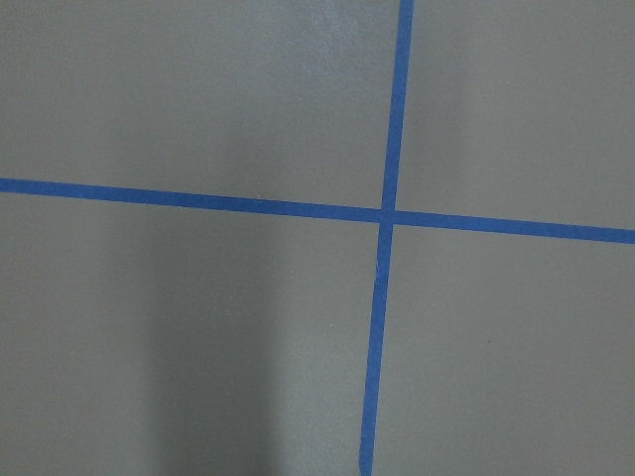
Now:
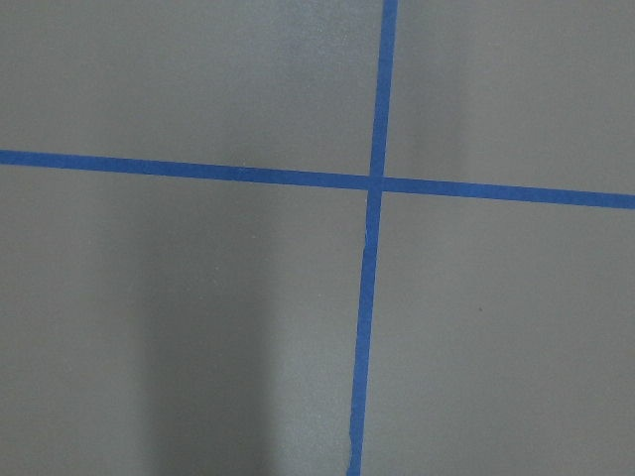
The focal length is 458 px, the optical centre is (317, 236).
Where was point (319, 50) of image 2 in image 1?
[334, 85]
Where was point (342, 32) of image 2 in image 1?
[356, 68]
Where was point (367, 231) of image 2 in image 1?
[378, 263]
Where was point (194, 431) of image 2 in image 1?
[205, 459]
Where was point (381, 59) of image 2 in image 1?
[394, 96]
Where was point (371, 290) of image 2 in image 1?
[382, 321]
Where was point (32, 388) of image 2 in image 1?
[46, 413]
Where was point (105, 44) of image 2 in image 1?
[124, 77]
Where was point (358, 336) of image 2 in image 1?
[368, 367]
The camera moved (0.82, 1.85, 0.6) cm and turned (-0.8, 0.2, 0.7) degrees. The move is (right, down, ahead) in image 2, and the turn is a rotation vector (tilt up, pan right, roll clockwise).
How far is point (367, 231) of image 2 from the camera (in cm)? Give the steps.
Same point in image 1: (378, 263)
Lens distortion: small
Corrected for the turn = (378, 263) rotated by (0.8, -0.2, -0.7) degrees = (377, 256)
Disparity in y = 256 - 231 = 25 px
Pixels from centre = 256 - 236 = 20 px
Depth = (focal length * move down - pixels from centre * move ahead) / disparity = (458 * 1.85 - 20 * 0.6) / 25 = (847.3 - 12) / 25 = 835.3 / 25 = 33.4 cm
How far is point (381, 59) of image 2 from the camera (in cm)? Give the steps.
Same point in image 1: (394, 96)
Lens distortion: small
Corrected for the turn = (394, 96) rotated by (0.8, -0.2, -0.7) degrees = (391, 88)
Disparity in y = 88 - 59 = 29 px
Pixels from centre = 88 - 236 = -148 px
Depth = (focal length * move down - pixels from centre * move ahead) / disparity = (458 * 1.85 - (-148) * 0.6) / 29 = (847.3 - (-88.8)) / 29 = 936.1 / 29 = 32.3 cm
